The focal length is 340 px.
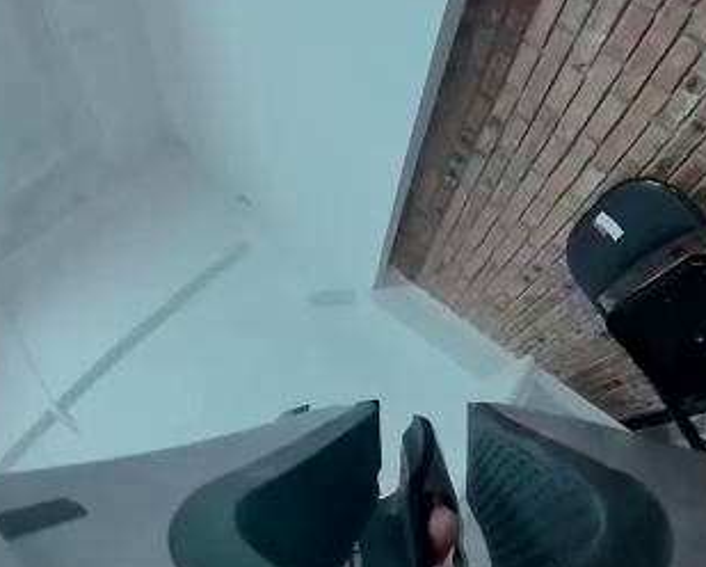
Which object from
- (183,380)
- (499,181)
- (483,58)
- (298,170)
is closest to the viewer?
(483,58)

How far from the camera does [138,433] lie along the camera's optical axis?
1.360 meters

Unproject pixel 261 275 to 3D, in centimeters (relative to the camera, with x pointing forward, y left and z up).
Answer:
(169.7, 44.8, 3.4)

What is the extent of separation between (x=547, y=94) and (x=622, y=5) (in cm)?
25.4

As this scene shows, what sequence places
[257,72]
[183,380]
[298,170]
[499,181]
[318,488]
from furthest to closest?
[183,380] → [298,170] → [257,72] → [499,181] → [318,488]

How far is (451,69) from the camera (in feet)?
2.437

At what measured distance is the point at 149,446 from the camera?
52.59 inches

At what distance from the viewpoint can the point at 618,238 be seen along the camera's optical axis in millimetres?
668

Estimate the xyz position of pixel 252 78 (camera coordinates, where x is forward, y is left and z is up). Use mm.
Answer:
(1116, 388, 724)

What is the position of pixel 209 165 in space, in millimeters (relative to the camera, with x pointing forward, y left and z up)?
(1996, 897, 694)

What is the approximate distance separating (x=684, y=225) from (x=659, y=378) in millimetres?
471

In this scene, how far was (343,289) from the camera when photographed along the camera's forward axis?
164.0 cm

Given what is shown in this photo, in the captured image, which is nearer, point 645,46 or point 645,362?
point 645,46

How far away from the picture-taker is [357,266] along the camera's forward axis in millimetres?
1532

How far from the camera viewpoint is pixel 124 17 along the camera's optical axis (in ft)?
4.156

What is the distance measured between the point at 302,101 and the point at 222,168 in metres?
1.032

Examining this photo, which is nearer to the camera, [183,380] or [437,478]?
[437,478]

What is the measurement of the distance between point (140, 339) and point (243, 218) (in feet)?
2.591

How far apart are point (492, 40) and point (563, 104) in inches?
8.73

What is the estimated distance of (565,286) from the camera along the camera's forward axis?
969 millimetres

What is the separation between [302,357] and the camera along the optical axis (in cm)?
151.6

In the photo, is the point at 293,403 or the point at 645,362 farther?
the point at 293,403

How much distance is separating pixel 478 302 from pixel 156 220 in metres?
1.730
